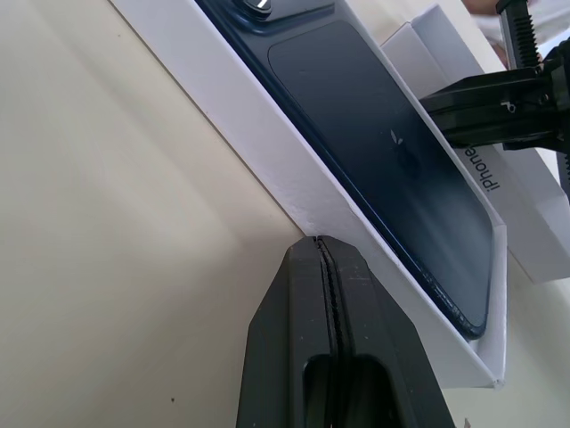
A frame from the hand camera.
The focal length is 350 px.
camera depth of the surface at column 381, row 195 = 0.10 m
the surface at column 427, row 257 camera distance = 0.10 m
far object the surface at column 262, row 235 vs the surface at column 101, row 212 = the surface at column 262, row 235
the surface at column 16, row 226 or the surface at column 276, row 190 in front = the surface at column 16, row 226
